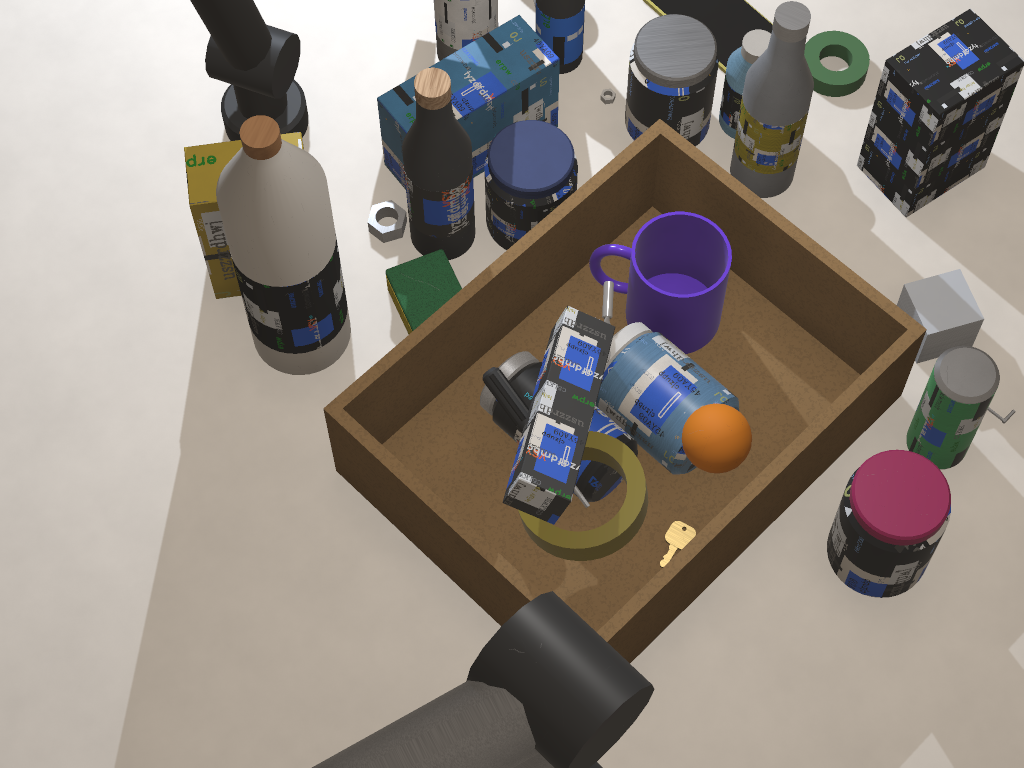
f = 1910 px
Which of the two, the bottle near (284, 250) or the nut near (384, 212), is further from the camera?
Options: the bottle | the nut
Answer:
the nut
Looking at this photo, what's the depth of the jar near (526, 178)?
Options: 1.7 metres | 2.7 metres
Answer:
1.7 metres
Distance between the nut near (384, 212) and the bottle near (284, 250) please
A rough figure will do.
Answer:
0.3 metres
